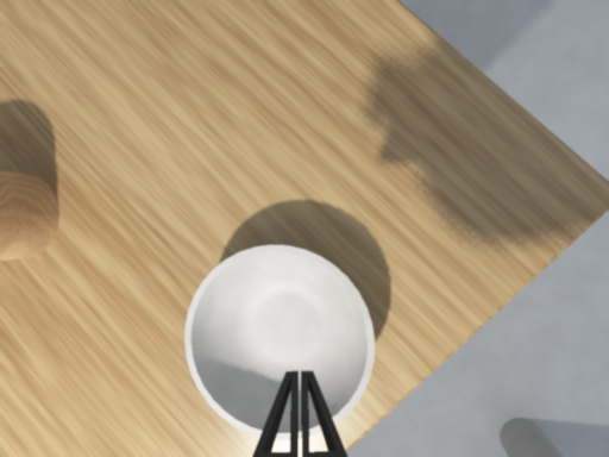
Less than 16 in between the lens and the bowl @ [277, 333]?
yes
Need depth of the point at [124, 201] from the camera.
8.7 in
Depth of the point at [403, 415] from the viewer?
36.5 in
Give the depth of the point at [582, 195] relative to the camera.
7.2 in
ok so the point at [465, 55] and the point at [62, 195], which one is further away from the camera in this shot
the point at [465, 55]
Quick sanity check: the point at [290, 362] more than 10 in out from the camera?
no
